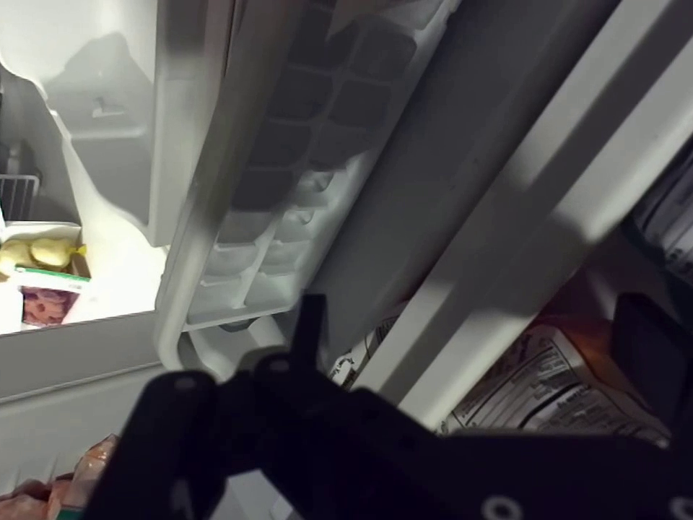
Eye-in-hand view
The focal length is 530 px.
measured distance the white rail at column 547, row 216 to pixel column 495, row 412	3.1 inches
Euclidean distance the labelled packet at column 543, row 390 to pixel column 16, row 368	19.0 inches
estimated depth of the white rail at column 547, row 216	6.6 inches
